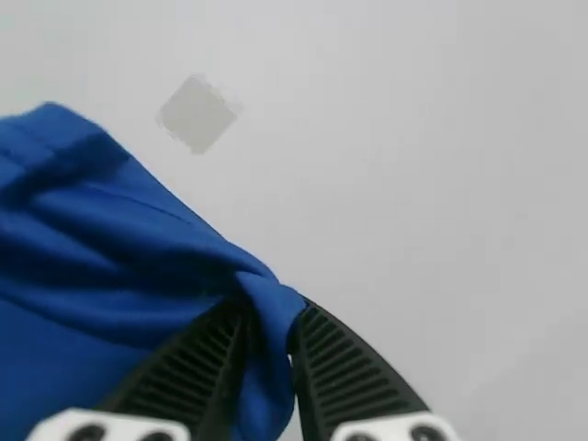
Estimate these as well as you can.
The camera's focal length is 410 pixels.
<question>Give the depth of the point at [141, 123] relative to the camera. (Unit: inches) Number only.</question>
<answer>14.1</answer>
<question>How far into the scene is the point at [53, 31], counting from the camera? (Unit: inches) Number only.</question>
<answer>14.5</answer>
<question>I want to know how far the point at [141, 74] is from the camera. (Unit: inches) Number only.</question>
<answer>14.1</answer>
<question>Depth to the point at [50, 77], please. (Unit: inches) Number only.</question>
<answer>14.8</answer>
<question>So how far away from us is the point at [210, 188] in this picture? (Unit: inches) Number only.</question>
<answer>13.7</answer>
